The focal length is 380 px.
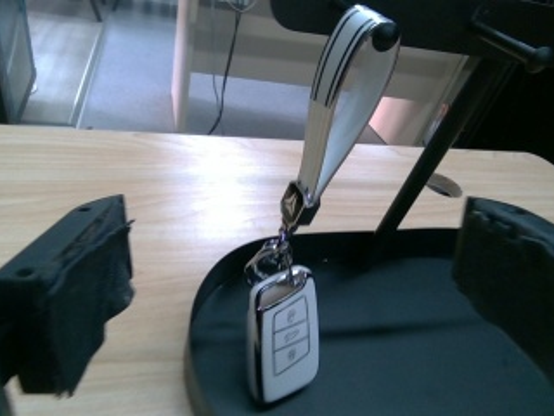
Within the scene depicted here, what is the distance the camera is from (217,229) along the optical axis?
29.8cm

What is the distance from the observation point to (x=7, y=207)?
0.261m

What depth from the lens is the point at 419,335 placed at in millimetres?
261

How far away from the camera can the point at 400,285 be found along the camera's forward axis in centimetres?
29.3

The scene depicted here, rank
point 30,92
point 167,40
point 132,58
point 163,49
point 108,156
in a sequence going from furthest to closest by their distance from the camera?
point 167,40 → point 163,49 → point 132,58 → point 30,92 → point 108,156

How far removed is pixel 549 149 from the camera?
4.528 ft

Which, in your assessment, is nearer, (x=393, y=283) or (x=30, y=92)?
(x=393, y=283)

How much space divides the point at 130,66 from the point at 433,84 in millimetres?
1614

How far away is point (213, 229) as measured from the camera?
29.6 cm

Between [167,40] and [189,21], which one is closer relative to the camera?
[189,21]

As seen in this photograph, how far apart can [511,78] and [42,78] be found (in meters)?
2.011

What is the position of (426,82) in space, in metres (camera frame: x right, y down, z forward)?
(0.663, -0.560, 1.709)

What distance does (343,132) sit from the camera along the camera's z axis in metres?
0.155

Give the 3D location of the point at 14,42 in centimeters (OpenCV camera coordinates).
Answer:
(-95.9, -60.5, 129.6)

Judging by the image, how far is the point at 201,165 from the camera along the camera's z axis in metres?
0.360

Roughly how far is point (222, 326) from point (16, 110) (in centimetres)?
148.8

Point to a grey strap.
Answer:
[338, 96]

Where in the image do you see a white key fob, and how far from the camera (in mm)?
(283, 335), 188 mm

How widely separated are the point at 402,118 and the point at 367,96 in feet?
6.579
